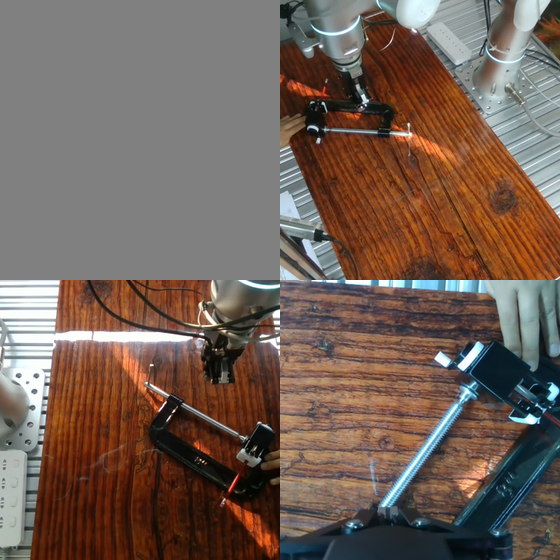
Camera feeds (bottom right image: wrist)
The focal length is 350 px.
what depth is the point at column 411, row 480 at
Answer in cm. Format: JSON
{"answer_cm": 40.7}
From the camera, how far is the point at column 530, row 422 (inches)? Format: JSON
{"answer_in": 13.4}
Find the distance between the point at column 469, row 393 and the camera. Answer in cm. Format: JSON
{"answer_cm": 38.8}
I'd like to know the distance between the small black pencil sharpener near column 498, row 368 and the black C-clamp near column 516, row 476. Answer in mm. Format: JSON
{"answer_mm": 135}
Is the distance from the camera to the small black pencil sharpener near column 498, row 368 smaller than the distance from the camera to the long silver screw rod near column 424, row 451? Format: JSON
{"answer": true}
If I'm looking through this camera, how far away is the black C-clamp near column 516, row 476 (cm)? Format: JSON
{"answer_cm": 40.3}
